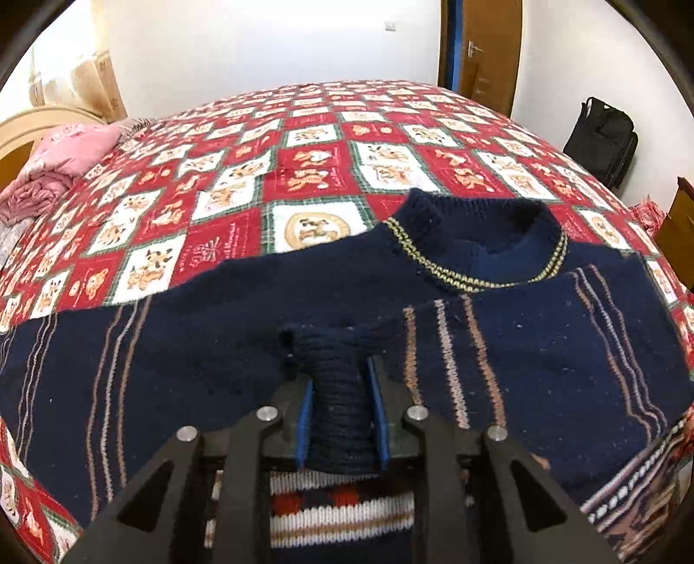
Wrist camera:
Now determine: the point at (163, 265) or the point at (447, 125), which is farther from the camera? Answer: point at (447, 125)
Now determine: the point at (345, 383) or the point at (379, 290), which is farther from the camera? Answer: point at (379, 290)
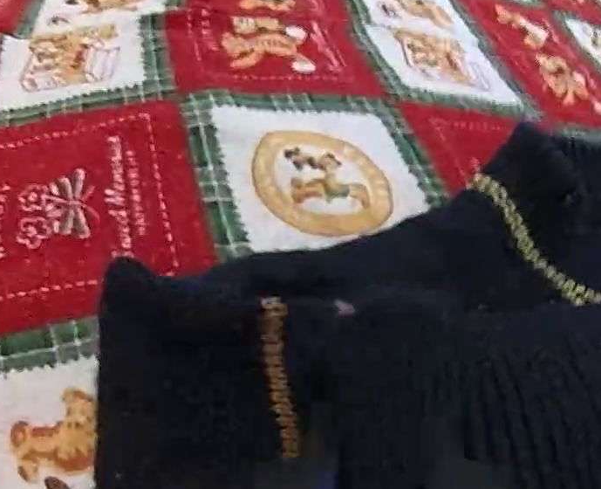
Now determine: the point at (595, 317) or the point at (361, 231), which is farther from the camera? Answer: point at (361, 231)
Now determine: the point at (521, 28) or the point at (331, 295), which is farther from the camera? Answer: point at (521, 28)
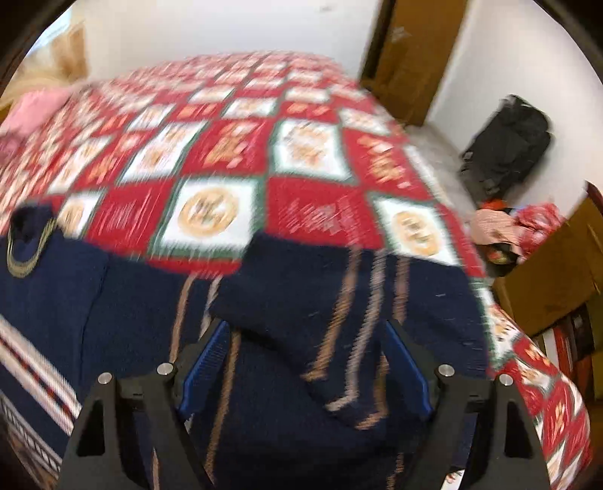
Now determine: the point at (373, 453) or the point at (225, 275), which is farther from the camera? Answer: point at (225, 275)
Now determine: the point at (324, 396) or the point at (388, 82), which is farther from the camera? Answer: point at (388, 82)
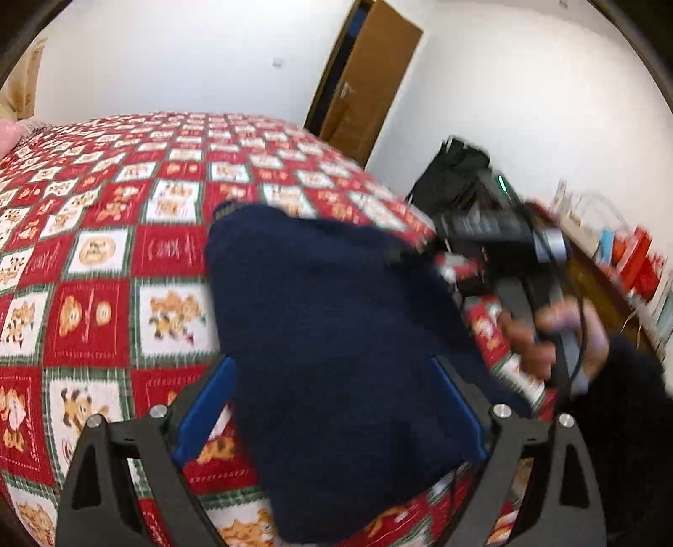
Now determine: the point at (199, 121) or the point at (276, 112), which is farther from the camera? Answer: point at (276, 112)
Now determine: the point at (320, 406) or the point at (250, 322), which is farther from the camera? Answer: point at (250, 322)
